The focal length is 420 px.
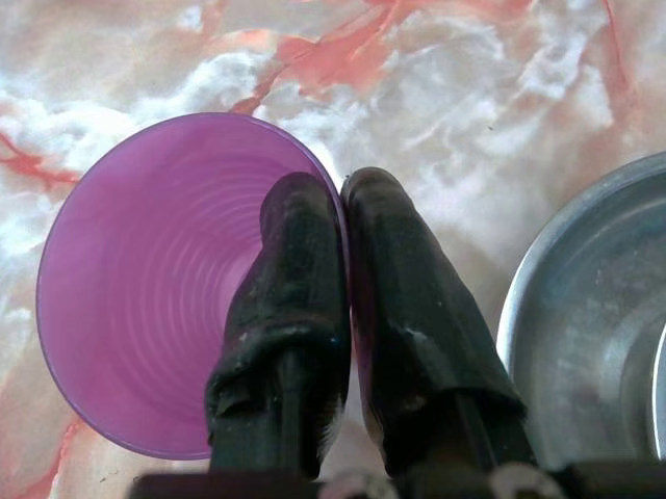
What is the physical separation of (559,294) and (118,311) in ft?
0.53

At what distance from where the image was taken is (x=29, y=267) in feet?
0.70

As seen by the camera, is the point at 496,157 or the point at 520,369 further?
the point at 496,157

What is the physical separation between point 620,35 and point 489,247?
151 mm

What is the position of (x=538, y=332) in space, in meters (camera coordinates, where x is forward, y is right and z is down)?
(0.165, 0.081, 0.034)

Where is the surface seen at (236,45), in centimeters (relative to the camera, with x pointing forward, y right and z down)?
(25.5, -5.8, -12.2)

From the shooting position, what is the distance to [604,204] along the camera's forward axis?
170mm

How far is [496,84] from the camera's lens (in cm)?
22.8

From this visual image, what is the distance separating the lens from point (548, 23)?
0.789 feet

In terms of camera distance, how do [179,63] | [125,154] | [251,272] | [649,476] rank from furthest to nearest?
[179,63] > [125,154] > [251,272] > [649,476]

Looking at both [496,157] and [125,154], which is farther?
[496,157]

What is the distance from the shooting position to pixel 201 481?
0.152ft

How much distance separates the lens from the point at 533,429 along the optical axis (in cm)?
15.6

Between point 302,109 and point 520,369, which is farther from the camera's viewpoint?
point 302,109

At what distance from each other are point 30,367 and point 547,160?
0.27 m

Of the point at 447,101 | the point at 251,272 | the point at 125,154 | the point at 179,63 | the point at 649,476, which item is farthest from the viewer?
the point at 179,63

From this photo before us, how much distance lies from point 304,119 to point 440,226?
0.310ft

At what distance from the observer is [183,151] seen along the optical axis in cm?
11.7

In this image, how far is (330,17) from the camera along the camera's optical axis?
10.10 inches

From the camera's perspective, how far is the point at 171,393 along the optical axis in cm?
11.5

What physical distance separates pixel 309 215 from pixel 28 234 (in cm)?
21.6

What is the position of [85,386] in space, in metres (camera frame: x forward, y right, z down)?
(0.099, -0.058, 0.033)

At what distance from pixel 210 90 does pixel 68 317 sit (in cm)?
17.7
